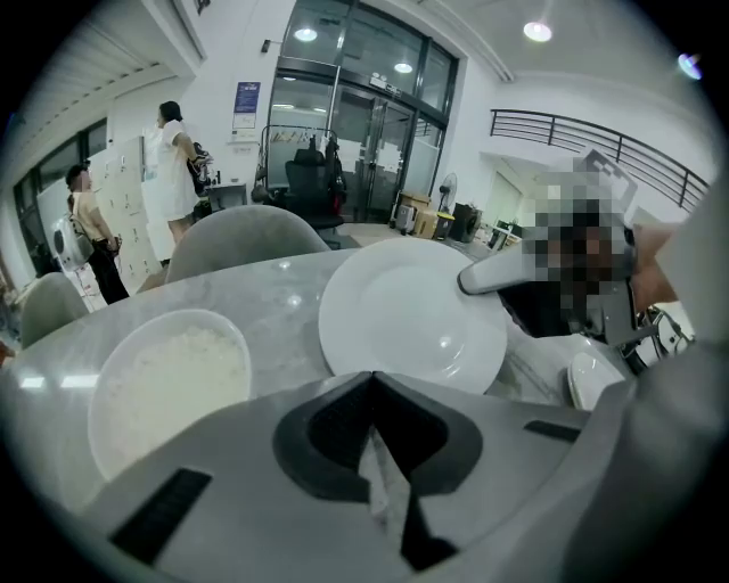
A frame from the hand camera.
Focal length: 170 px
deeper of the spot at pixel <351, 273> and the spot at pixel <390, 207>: The spot at pixel <390, 207>.
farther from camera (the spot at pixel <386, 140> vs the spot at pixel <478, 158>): The spot at pixel <478, 158>.
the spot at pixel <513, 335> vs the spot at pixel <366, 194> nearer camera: The spot at pixel <513, 335>.
